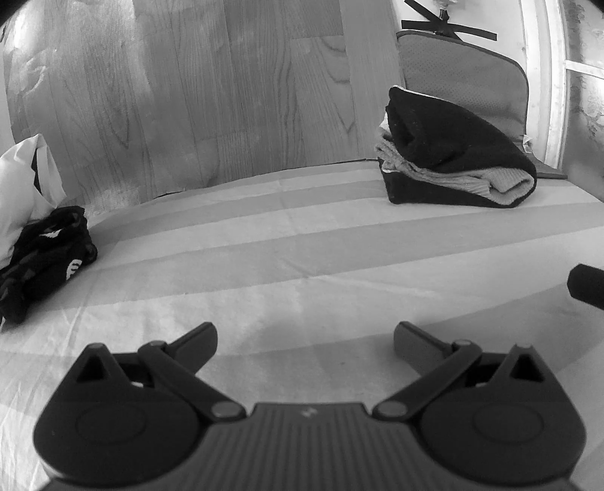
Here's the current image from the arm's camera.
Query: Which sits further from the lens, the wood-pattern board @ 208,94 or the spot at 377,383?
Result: the wood-pattern board @ 208,94
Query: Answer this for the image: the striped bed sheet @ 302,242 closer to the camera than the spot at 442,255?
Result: no
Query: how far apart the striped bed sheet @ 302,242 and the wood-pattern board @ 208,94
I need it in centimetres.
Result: 32.8 centimetres
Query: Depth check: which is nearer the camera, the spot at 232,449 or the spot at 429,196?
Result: the spot at 232,449
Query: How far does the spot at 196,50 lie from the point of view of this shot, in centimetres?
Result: 33.4 centimetres
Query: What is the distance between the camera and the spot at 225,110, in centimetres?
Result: 40.7 centimetres
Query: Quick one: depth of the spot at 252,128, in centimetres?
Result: 43.3 centimetres
